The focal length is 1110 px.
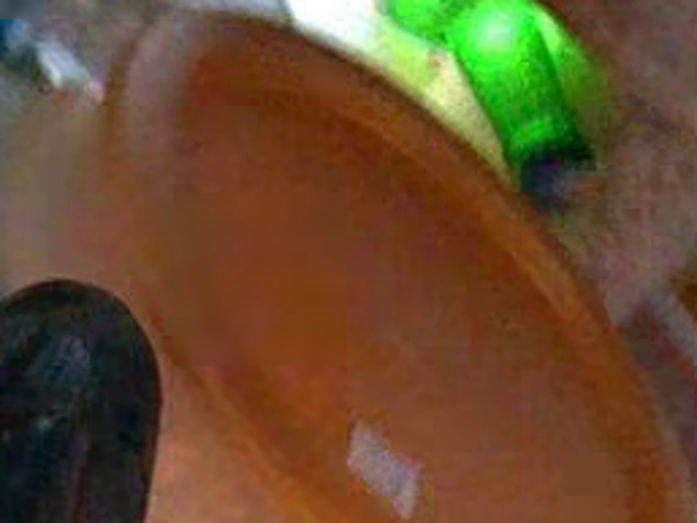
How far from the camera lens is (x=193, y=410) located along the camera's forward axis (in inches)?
4.73

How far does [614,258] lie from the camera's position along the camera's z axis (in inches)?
14.63

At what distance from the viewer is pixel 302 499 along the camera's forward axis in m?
0.120

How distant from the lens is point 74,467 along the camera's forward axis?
7.3cm
